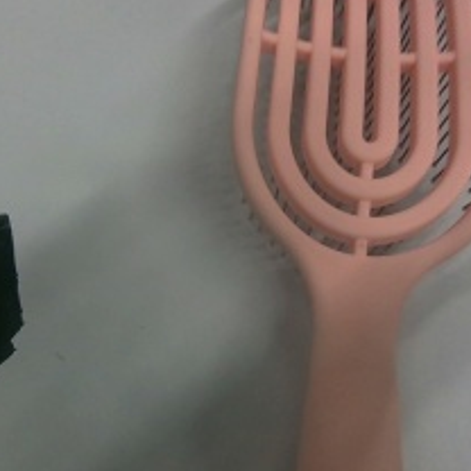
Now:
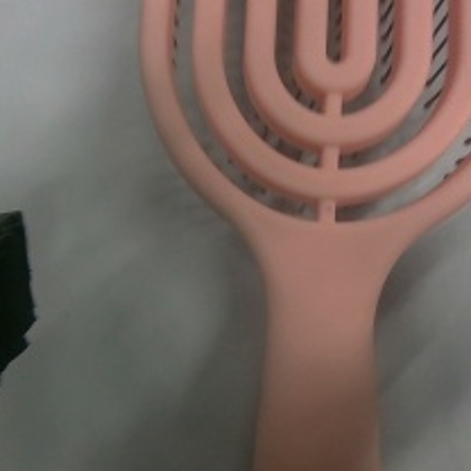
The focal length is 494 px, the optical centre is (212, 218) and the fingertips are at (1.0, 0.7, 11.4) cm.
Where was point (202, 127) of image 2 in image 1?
[273, 181]
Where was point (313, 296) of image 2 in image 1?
[350, 310]
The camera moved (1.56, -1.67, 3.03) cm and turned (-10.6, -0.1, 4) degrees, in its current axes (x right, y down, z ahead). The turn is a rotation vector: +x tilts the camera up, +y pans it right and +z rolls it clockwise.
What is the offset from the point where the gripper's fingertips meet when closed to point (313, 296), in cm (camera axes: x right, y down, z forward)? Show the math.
In image 1: (350, 310)
Lens distortion: small
With the camera's turn undone = (350, 310) rotated by (10.6, 0.1, -4) degrees = (352, 208)
Parallax in y = 208 - 296 = -88 px
Pixels from centre = 208 - 218 = -10 px
Depth = (focal length * move down - pixels from centre * move ahead) / parallax = (494 * (-1.67) - (-10) * 3.03) / (-88) = (-824.98 - (-30.3)) / (-88) = -794.68 / (-88) = 9.0 cm
Right of the camera = (x - centre x) * depth / focal length = (313 - 212) * 9.0 / 494 = 1.8 cm
Down from the camera = (y - centre y) * depth / focal length = (296 - 218) * 9.0 / 494 = 1.4 cm
From the fingertips = (right, down, depth) - fingertips = (1.8, 1.4, 9.0) - (1.0, 0.7, 11.4) = (0.8, 0.7, -2.4) cm
Between the fingers? yes
